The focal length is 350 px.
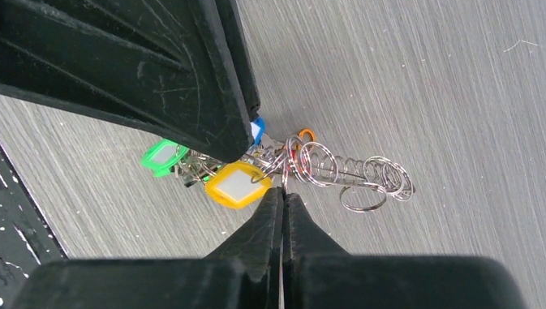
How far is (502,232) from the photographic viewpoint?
438 millimetres

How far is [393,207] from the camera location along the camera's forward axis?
1.283 feet

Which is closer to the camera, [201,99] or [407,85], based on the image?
[201,99]

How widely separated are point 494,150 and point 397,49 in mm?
184

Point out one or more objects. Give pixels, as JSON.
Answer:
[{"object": "green tag", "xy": [163, 156]}, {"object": "yellow tag", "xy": [234, 185]}]

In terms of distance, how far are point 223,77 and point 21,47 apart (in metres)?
0.049

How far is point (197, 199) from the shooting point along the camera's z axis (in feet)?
1.089

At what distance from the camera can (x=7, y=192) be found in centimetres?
29.3

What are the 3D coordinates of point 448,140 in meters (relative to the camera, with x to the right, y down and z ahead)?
(0.206, -0.016, 0.401)

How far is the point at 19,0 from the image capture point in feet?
0.247

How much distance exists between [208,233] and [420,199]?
0.796 feet

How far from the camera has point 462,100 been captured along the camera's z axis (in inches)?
15.73

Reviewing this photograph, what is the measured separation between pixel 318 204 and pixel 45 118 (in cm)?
25.8

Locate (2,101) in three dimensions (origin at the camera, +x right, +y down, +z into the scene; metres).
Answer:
(-0.212, -0.042, 0.284)

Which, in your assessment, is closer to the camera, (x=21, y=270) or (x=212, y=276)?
(x=212, y=276)

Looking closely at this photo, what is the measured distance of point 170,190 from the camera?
0.324m

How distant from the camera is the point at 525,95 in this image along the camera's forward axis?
1.389ft

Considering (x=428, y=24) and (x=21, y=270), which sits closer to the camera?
(x=21, y=270)
